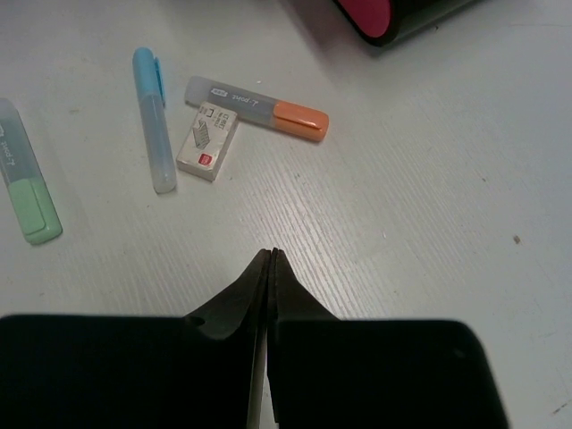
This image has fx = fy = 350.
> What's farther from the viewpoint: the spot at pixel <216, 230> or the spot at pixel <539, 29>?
The spot at pixel <539, 29>.
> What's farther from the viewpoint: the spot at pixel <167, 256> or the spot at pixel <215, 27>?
The spot at pixel <215, 27>.
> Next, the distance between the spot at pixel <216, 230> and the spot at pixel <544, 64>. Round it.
34 centimeters.
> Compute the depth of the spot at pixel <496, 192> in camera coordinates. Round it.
29 centimeters.
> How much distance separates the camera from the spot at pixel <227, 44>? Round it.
31 centimeters.
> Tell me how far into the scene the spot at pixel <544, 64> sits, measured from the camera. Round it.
33 centimeters.
